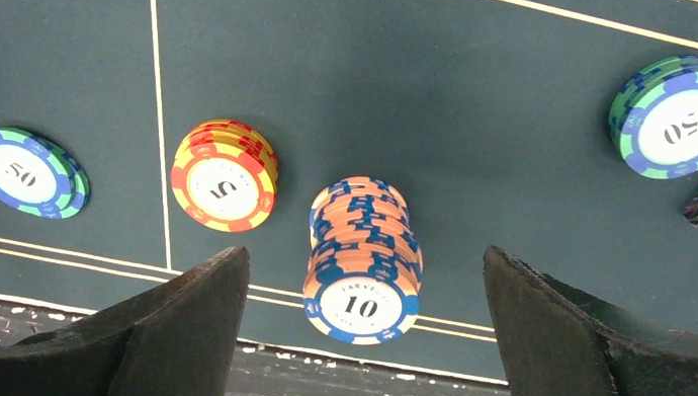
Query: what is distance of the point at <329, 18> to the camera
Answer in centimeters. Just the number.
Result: 15
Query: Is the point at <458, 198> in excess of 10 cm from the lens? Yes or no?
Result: Yes
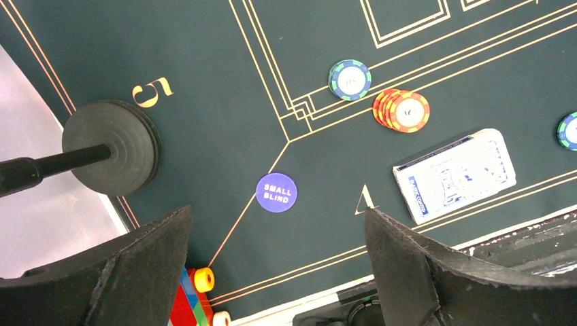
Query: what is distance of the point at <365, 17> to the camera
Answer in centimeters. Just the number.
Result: 30
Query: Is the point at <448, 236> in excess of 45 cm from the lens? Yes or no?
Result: No
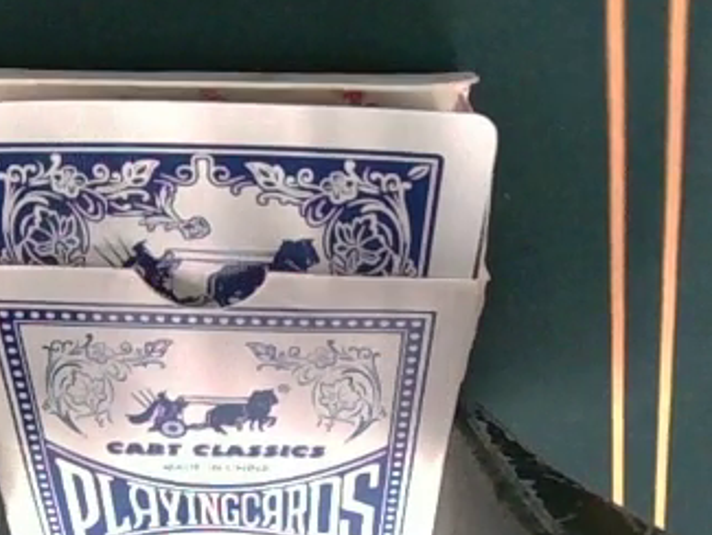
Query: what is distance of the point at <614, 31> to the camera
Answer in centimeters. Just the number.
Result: 12
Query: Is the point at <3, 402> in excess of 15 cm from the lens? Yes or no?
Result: No
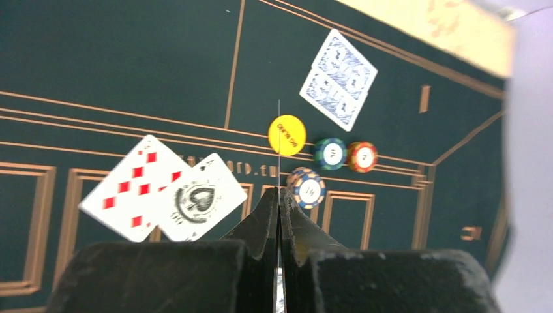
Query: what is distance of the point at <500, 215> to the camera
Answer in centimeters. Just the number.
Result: 54
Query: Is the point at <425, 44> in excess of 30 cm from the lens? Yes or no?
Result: Yes
